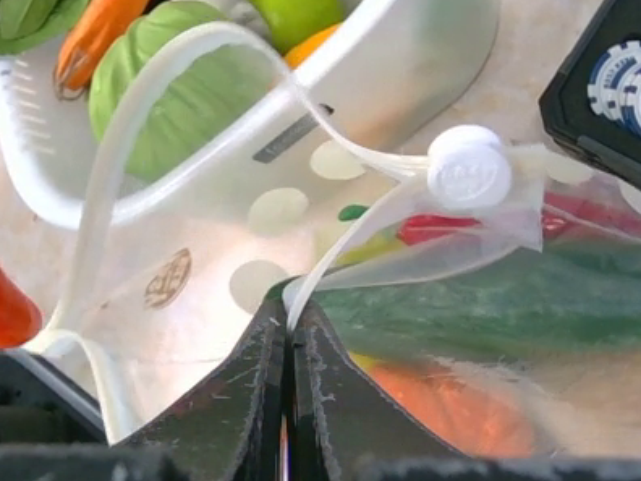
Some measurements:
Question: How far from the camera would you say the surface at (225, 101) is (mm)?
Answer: It's about 313 millimetres away.

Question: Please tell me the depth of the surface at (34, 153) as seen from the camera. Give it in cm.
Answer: Depth: 37 centimetres.

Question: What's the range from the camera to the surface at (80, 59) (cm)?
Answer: Its depth is about 40 centimetres.

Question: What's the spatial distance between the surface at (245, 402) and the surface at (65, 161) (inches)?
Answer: About 13 inches, straight-line.

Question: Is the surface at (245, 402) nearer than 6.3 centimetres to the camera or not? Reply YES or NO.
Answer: NO

